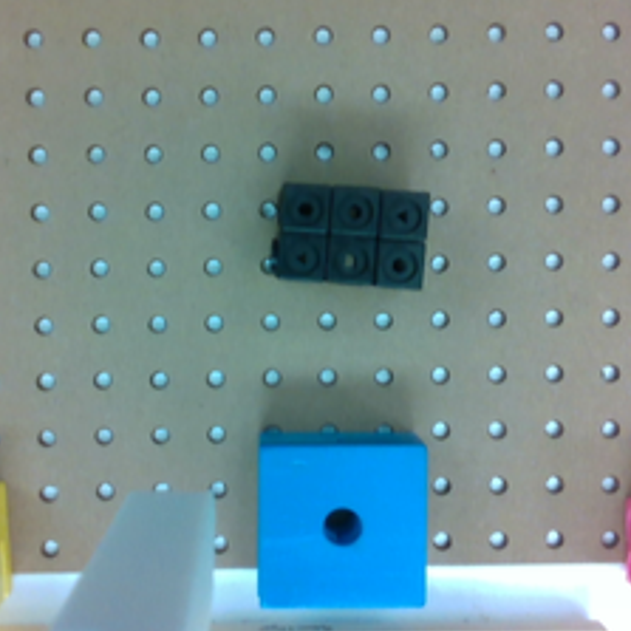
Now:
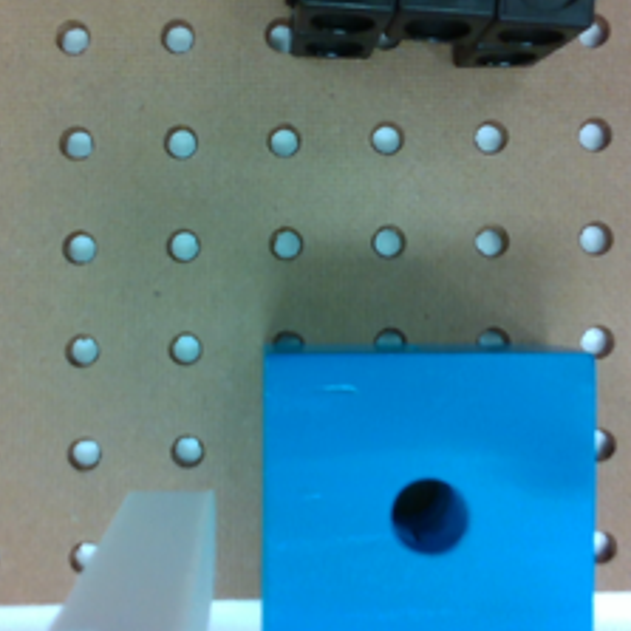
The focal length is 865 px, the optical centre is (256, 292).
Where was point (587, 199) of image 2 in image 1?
[435, 354]
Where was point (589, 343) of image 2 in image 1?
[438, 431]
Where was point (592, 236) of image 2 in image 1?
[439, 372]
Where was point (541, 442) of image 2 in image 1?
[399, 492]
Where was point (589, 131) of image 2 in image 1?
[438, 316]
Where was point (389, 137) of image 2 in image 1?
[328, 318]
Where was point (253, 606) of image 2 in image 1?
[253, 572]
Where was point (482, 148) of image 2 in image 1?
[379, 325]
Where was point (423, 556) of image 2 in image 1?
[339, 547]
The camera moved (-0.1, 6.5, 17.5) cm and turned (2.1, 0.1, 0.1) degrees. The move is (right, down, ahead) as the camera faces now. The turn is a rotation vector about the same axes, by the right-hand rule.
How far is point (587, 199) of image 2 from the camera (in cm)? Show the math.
Same point in image 1: (435, 354)
Lens distortion: small
With the camera's turn undone = (435, 354) rotated by (-2.1, -0.1, -0.1) degrees = (434, 386)
Parallax in y = 386 - 199 = 187 px
Pixels from centre = 386 - 292 = 94 px
Depth = (focal length * move down - pixels from centre * move ahead) / parallax = (865 * 6.5 - 94 * 17.5) / 187 = (5622.5 - 1645) / 187 = 3977.5 / 187 = 21.3 cm
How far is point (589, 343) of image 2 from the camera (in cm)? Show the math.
Same point in image 1: (438, 431)
Lens distortion: small
With the camera's turn undone = (438, 431) rotated by (-2.1, -0.1, -0.1) degrees = (438, 463)
Parallax in x = 438 - 589 = -151 px
Pixels from centre = 438 - 256 = 182 px
Depth = (focal length * move right - pixels from centre * move ahead) / parallax = (865 * (-0.1) - 182 * 17.5) / (-151) = (-86.5 - 3185) / (-151) = -3271.5 / (-151) = 21.7 cm
